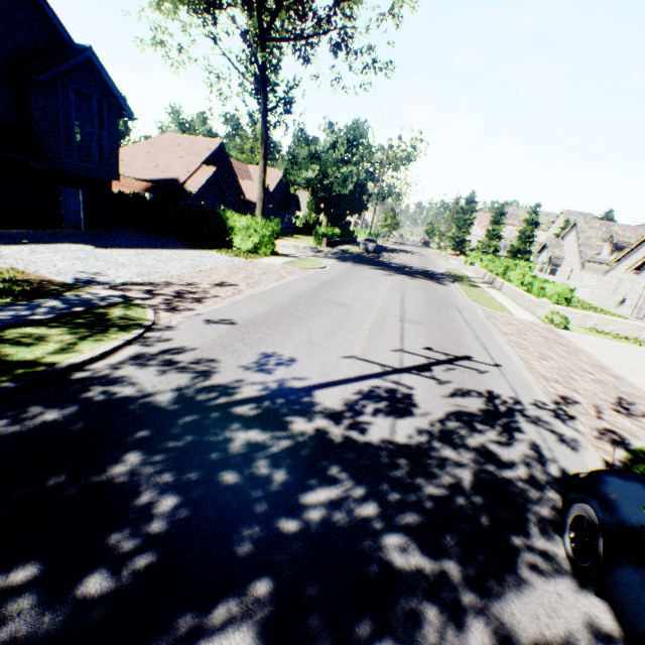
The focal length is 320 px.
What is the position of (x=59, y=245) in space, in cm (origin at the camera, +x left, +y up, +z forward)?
(1155, 339, 1419)

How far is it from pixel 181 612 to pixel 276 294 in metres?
10.4

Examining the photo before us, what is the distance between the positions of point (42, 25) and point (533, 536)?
24.9 m

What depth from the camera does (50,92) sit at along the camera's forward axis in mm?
14789

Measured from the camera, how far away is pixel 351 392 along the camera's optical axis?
6.37 meters

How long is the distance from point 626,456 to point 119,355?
9.50 m

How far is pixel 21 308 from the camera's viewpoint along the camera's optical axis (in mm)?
7191

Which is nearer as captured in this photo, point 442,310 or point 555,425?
point 555,425

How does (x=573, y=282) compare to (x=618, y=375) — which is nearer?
(x=618, y=375)

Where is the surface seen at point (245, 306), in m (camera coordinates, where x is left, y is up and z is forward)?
(2.47, 0.50, 10.34)

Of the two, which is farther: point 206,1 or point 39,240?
point 206,1

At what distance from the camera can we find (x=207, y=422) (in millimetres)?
4809

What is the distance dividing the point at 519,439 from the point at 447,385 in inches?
73.9

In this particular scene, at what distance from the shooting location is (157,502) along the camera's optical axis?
346cm

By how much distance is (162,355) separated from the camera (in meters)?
6.51

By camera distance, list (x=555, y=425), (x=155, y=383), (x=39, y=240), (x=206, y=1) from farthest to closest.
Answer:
(x=206, y=1)
(x=39, y=240)
(x=555, y=425)
(x=155, y=383)

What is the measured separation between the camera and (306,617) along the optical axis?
2.71 metres

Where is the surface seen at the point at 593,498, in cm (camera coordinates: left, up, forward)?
(-295, -191, 351)

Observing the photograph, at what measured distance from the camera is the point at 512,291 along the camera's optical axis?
71.8ft

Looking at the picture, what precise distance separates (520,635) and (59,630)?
376cm

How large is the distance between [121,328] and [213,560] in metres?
5.77

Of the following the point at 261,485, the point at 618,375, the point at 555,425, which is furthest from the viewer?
the point at 618,375

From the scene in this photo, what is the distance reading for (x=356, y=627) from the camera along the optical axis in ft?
8.87
